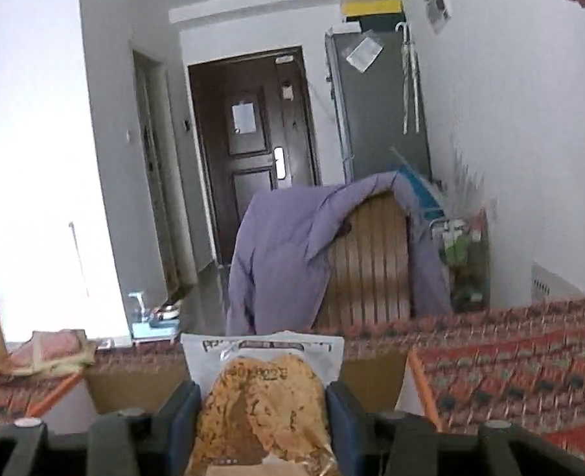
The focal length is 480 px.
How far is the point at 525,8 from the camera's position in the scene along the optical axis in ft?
3.912

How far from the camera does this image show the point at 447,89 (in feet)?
7.587

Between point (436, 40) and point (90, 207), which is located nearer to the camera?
point (436, 40)

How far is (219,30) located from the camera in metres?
4.548

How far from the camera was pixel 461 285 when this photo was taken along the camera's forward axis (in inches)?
80.34

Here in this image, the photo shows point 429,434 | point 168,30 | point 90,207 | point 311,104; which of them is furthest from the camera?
point 311,104

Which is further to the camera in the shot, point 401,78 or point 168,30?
point 168,30

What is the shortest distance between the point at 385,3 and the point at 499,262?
205.1cm

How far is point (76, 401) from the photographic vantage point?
0.418m

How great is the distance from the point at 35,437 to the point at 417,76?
10.322ft

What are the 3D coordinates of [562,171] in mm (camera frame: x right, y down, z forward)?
(755, -199, 1194)

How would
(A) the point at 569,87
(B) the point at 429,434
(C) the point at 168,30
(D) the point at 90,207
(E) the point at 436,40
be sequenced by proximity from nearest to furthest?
(B) the point at 429,434 < (A) the point at 569,87 < (E) the point at 436,40 < (D) the point at 90,207 < (C) the point at 168,30

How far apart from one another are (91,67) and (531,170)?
2518 mm

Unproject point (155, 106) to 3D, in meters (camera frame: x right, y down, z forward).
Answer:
(-1.173, -1.166, 3.989)

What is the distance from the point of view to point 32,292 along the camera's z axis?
2818mm

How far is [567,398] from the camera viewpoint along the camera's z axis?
39.4 centimetres

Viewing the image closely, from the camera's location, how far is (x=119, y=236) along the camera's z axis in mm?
2894

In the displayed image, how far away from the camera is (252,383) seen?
0.426ft

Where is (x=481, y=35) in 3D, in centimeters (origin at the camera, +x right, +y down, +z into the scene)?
(72.1, -77.7, 162.0)

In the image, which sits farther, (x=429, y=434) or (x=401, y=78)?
(x=401, y=78)

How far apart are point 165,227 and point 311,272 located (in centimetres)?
282.2

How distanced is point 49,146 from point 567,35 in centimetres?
274.3

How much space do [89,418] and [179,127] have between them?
4.113 meters
